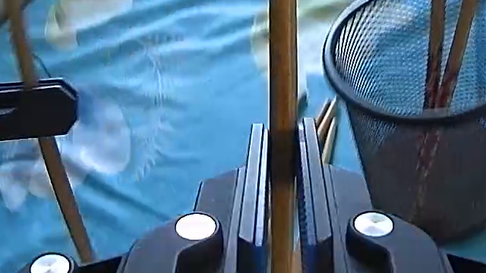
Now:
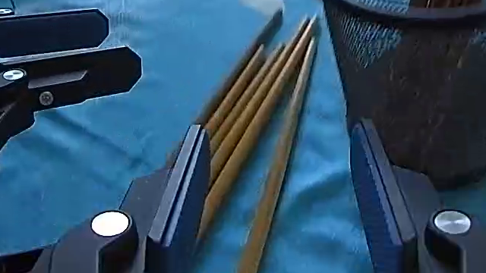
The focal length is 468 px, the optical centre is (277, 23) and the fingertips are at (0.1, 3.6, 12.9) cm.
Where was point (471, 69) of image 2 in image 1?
[459, 151]
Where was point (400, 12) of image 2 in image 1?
[401, 114]
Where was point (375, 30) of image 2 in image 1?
[384, 126]
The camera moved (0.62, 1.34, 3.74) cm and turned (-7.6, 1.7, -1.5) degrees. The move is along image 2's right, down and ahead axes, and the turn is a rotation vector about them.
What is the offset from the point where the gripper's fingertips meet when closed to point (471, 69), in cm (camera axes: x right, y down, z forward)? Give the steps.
Match in image 1: (459, 151)
Lens distortion: too large to triangulate
Estimated depth ≈ 12.3 cm
Right of the camera ≈ 5.5 cm
Down from the camera ≈ 1.3 cm
Offset = (right, down, depth) − fingertips = (5.5, 1.3, 12.3) − (0.1, 3.6, 12.9) = (5.4, -2.3, -0.6) cm
Is that point where the fingertips would close? no
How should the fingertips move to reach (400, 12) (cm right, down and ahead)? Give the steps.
Match in image 1: (401, 114)
Lens distortion: too large to triangulate
Estimated depth ≈ 11.3 cm
Right of the camera = (x − centre x) × depth ÷ focal length = (400 − 277) × 11.3 ÷ 468 = 3.0 cm
Down from the camera = (y − centre y) × depth ÷ focal length = (12 − 23) × 11.3 ÷ 468 = -0.3 cm
Offset = (right, down, depth) − fingertips = (3.0, -0.3, 11.3) − (0.1, 3.6, 12.9) = (2.9, -3.9, -1.6) cm
Is that point where the fingertips would close? no
